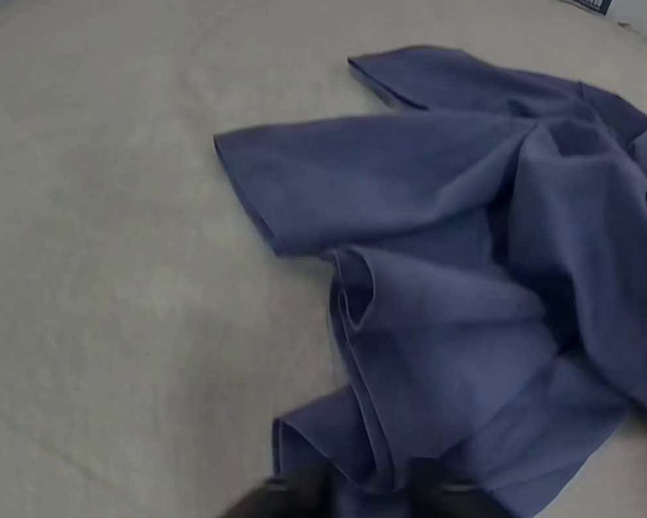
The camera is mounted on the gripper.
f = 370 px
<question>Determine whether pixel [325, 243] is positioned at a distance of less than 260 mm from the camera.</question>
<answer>Yes.</answer>
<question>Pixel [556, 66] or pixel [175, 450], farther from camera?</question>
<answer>Pixel [556, 66].</answer>
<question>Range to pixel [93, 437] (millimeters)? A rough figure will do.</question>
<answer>124 mm.</answer>
